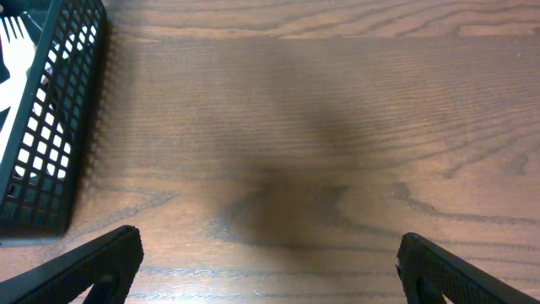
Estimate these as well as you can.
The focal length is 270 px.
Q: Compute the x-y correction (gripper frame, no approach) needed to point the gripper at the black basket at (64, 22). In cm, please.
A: 17.8cm left, 7.5cm up
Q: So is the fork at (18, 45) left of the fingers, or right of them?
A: left
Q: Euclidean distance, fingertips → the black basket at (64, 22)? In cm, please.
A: approx. 26.9cm
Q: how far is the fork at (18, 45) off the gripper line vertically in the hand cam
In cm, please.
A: 5.5cm up
